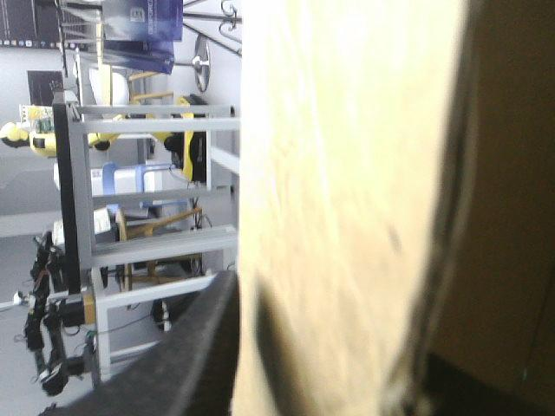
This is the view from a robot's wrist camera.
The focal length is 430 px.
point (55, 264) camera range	2.27 m
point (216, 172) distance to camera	3.47 m
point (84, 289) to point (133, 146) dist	3.80 m
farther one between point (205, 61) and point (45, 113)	point (205, 61)
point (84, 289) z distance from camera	2.02 m
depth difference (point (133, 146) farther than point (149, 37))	3.25 m
